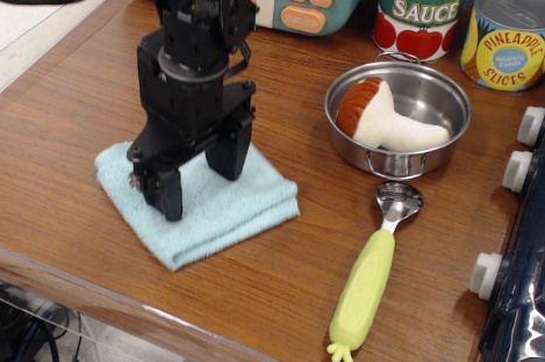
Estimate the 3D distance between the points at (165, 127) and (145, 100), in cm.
2.2
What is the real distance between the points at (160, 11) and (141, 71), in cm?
4.7
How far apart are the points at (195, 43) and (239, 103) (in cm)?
7.7
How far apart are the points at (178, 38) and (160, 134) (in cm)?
6.4
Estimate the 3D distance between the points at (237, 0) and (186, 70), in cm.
4.8
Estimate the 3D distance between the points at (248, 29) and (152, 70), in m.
0.060
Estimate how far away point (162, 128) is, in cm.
42.0
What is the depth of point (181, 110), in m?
0.406
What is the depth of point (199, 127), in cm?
41.5
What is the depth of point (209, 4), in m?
0.372
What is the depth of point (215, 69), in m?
0.389
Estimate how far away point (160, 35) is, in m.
0.411
